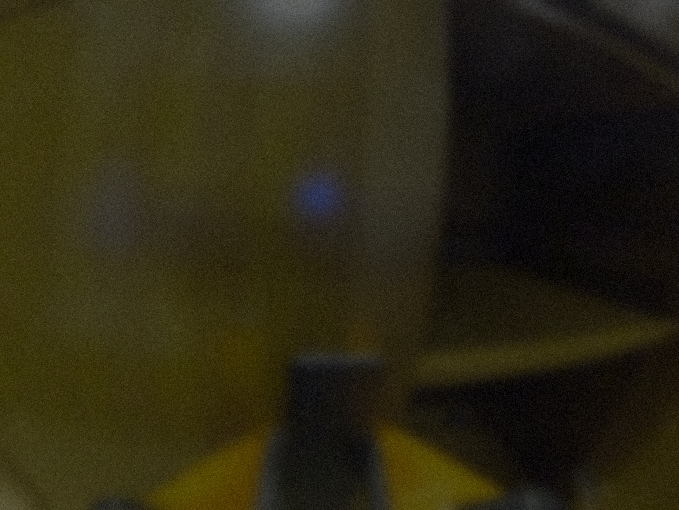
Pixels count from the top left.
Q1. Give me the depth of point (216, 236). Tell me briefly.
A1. Somewhere near 134 millimetres.

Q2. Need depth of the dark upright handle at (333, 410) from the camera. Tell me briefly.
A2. About 119 millimetres.

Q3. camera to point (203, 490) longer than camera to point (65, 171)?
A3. No.

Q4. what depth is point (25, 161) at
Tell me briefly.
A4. Close to 113 millimetres.

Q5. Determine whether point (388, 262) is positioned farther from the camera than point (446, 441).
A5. No.

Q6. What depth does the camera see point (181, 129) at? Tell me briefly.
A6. Around 125 millimetres.

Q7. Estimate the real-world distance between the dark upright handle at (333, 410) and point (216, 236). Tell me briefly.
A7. About 86 millimetres.

